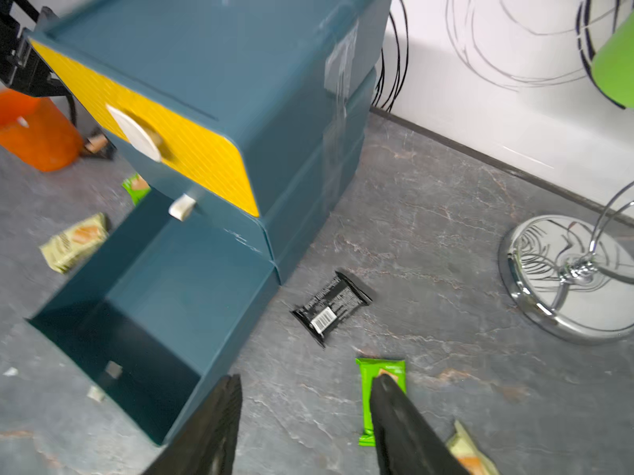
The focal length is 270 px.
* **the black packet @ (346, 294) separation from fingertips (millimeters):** 217
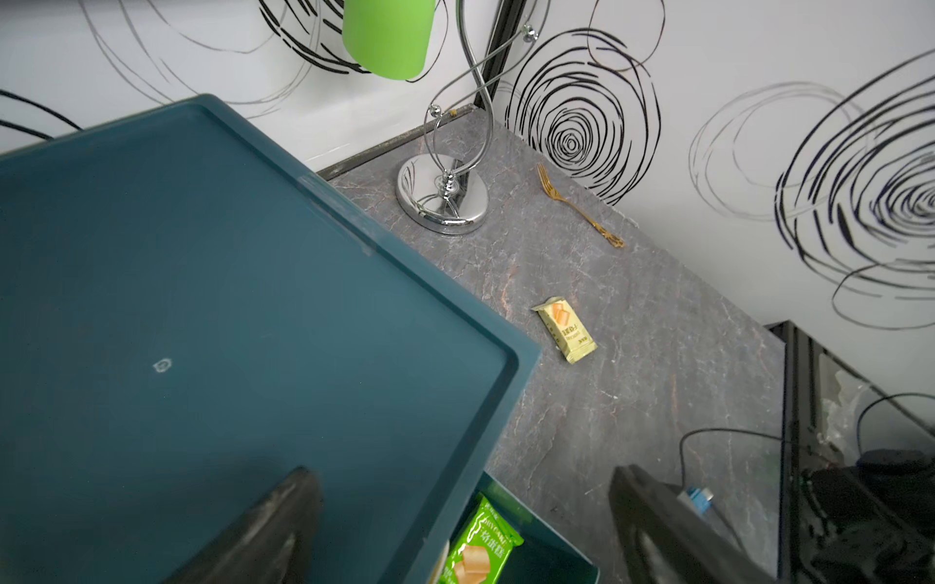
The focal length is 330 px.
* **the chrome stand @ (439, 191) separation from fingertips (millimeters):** 441
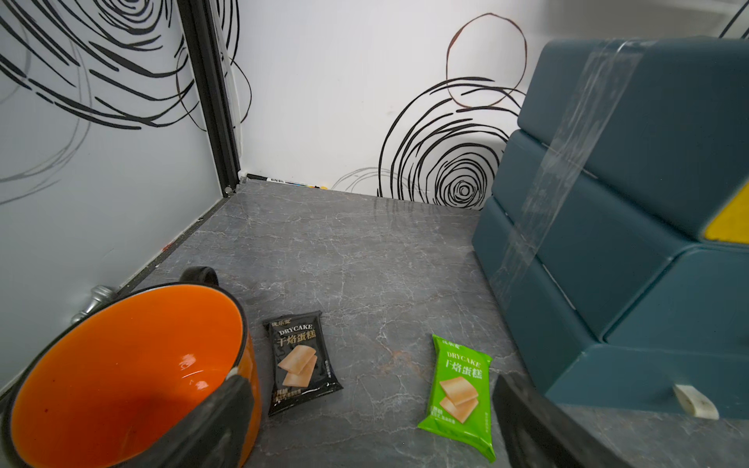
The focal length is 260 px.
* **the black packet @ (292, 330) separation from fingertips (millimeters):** 145
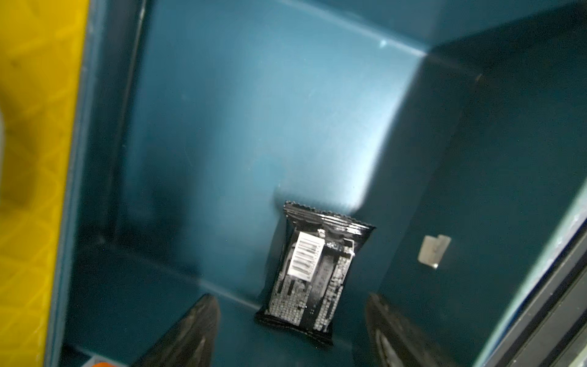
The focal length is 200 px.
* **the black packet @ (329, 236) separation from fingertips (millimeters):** 42
